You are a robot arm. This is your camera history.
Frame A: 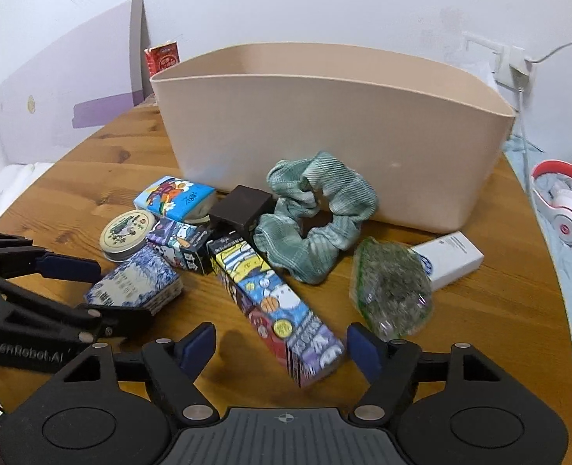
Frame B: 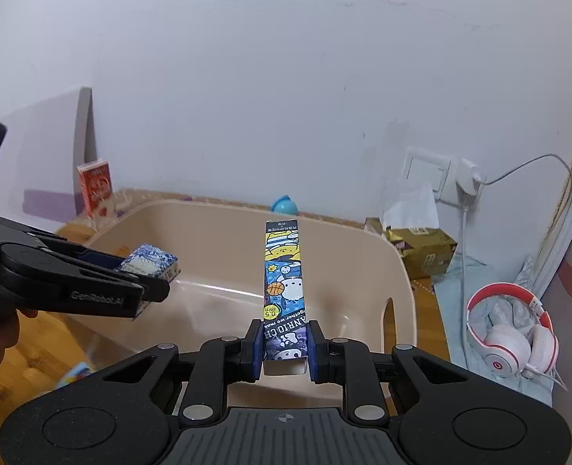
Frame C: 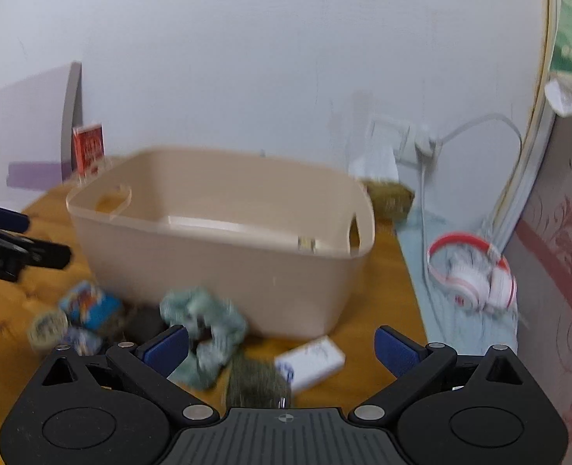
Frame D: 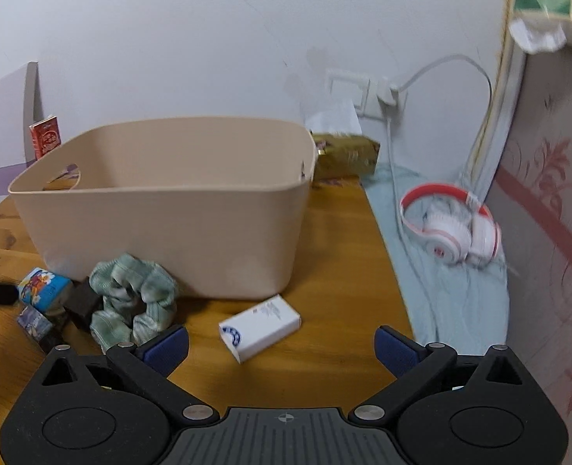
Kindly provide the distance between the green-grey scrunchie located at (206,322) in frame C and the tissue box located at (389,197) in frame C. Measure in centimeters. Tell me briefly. Roughly 38.4 cm.
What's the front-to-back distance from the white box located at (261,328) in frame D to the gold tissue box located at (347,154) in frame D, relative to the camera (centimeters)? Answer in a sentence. The gap is 24.3 cm.
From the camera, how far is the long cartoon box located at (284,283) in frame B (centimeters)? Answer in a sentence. It's about 15.2 cm away.
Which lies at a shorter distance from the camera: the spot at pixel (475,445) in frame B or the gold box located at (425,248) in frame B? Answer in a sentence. The spot at pixel (475,445) in frame B sits closer.
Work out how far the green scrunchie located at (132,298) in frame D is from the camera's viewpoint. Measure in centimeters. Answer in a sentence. That's 20.1 cm.
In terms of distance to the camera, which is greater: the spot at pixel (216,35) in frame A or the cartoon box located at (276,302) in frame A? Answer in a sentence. That's the spot at pixel (216,35) in frame A.
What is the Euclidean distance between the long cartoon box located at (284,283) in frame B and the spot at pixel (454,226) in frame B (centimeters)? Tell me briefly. Around 51.4 cm.
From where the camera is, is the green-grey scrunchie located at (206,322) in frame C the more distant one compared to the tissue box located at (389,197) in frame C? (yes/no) No
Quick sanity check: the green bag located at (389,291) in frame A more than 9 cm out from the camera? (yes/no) Yes
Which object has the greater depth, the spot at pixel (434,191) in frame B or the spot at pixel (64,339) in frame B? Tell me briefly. The spot at pixel (434,191) in frame B, by depth.
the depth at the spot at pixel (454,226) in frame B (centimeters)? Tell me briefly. Depth: 52.8 cm.
